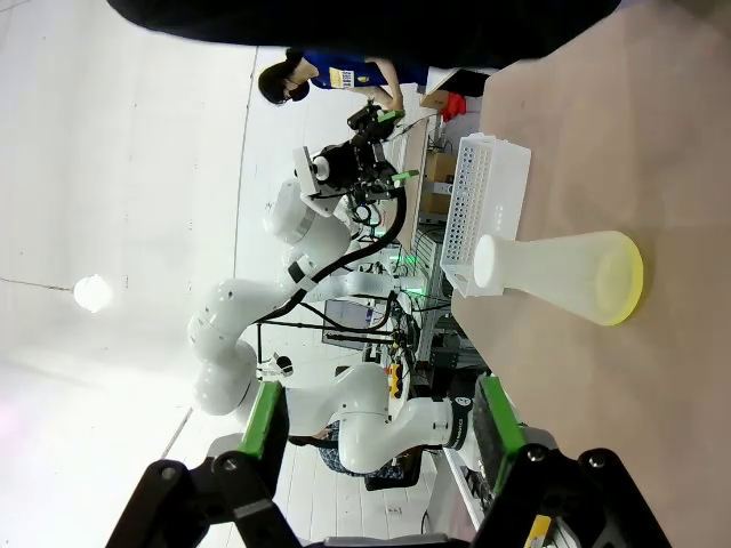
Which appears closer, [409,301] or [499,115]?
[499,115]

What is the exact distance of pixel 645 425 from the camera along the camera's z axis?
0.322 m

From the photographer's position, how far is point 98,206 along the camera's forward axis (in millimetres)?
3771

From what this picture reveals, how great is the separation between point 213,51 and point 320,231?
3.858 m

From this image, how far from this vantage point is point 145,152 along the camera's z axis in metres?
3.702

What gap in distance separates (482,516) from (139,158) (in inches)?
169.62

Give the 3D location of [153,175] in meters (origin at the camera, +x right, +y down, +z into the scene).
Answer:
(-2.216, -1.094, 3.785)

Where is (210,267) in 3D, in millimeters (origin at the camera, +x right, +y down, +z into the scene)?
(-1657, -140, 4148)

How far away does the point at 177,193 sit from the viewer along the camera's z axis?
387.6cm

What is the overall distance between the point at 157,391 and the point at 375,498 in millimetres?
2249

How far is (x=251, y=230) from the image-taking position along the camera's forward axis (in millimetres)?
4100

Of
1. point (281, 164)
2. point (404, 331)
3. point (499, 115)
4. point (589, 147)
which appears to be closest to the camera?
point (589, 147)

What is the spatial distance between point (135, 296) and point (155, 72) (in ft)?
7.987

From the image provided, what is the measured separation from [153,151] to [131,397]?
2446 millimetres

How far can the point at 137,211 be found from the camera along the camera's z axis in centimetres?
386.3

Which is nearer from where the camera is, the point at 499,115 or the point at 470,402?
the point at 499,115

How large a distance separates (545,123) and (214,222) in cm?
391.0

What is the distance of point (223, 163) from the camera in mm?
3855

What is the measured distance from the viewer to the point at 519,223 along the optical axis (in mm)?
681

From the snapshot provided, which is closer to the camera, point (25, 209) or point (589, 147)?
point (589, 147)

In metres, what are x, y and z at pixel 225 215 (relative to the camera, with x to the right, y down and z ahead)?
(-1.450, -0.671, 4.010)

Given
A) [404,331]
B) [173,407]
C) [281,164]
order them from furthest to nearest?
1. [281,164]
2. [173,407]
3. [404,331]

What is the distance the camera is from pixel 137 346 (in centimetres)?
404.8
